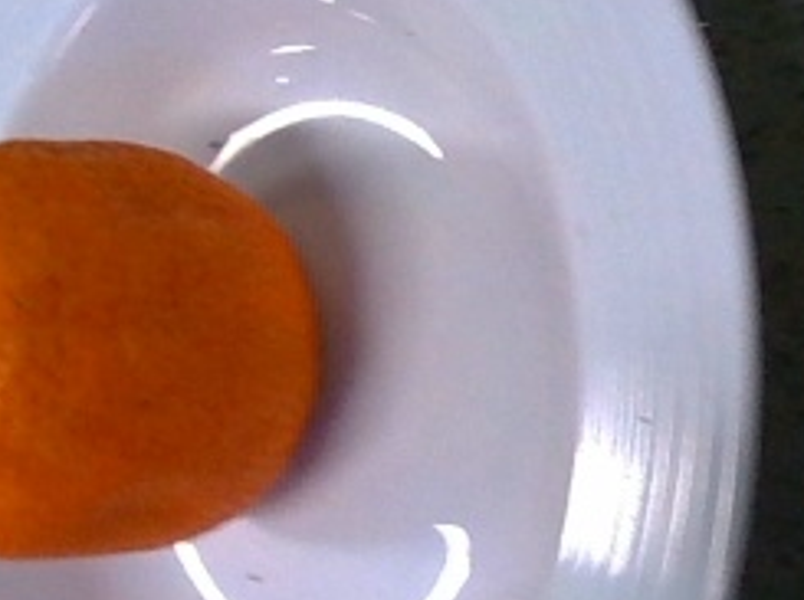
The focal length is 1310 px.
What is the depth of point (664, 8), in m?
0.164
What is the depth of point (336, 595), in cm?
23.4
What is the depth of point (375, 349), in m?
0.232
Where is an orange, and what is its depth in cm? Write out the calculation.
Location: (77, 326)
Opposite edges: (73, 142), (73, 552)
Size in pixels = 552 - 142 = 410 px
Real size ~ 6.5 cm
Depth = focal length * real size / size in pixels = 1310 * 6.5 / 410 = 20.8 cm
